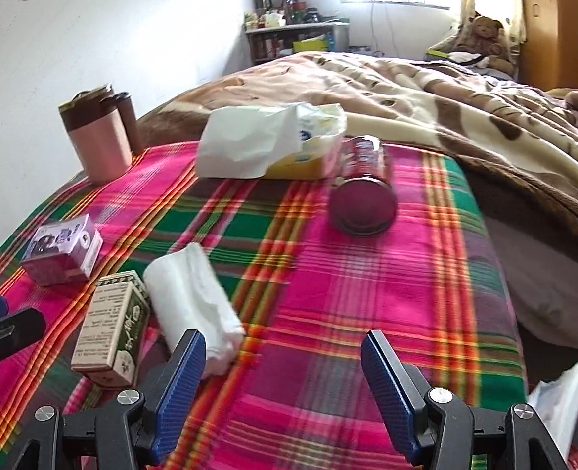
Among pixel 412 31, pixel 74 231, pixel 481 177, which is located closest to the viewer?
pixel 74 231

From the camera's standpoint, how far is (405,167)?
11.96 inches

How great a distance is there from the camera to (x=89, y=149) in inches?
13.54

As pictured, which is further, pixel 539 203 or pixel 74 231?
pixel 539 203

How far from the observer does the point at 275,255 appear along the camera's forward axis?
220 millimetres

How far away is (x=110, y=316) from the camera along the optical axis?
151 mm

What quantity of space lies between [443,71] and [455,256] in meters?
1.351

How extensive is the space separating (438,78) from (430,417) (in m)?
0.986

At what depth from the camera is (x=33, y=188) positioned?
3.014 feet

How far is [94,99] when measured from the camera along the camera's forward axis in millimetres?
312

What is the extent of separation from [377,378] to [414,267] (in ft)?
0.385

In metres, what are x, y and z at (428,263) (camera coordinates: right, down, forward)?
(0.097, 0.019, 0.196)

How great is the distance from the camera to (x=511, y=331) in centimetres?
14.8

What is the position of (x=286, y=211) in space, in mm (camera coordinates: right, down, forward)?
(-2, -20, 262)

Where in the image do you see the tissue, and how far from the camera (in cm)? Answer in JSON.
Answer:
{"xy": [194, 299], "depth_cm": 17.2}

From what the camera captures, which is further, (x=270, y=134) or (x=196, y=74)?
(x=196, y=74)

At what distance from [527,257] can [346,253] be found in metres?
0.319

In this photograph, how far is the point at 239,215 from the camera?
0.265m
